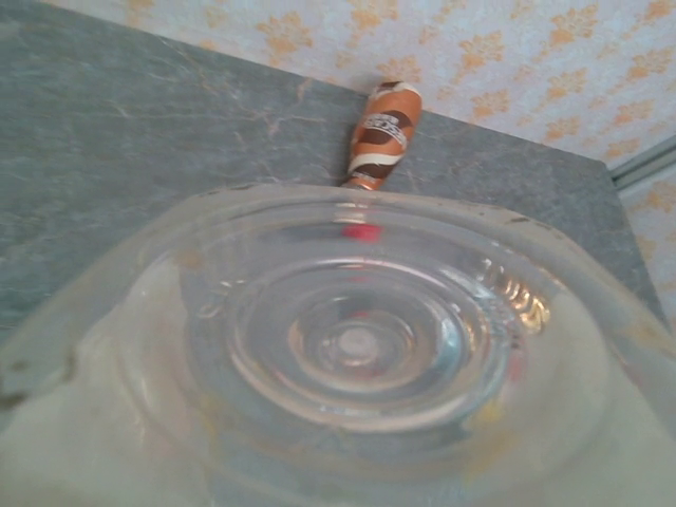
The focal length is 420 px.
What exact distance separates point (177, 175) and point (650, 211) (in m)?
0.743

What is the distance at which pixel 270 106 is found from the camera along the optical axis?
1.424ft

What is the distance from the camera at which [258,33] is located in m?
0.425

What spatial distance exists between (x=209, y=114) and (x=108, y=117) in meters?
0.088

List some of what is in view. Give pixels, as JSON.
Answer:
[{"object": "clear bottle", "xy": [354, 350]}]

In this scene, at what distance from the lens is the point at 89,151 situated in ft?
1.099

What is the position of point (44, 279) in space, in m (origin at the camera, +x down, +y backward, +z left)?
(0.017, -0.288, 0.202)

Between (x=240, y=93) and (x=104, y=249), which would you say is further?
(x=240, y=93)

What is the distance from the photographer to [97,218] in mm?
319

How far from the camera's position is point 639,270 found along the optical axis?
0.620 meters

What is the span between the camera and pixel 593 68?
504 millimetres

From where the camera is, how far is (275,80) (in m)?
0.451

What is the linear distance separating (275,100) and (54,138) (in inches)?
8.20

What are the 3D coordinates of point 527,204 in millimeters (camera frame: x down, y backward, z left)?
(-68, -562, -264)

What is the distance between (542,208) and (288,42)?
1.302 ft

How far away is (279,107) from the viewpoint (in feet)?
1.438

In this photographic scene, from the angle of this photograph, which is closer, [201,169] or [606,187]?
[201,169]

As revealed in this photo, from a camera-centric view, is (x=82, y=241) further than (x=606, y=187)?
No
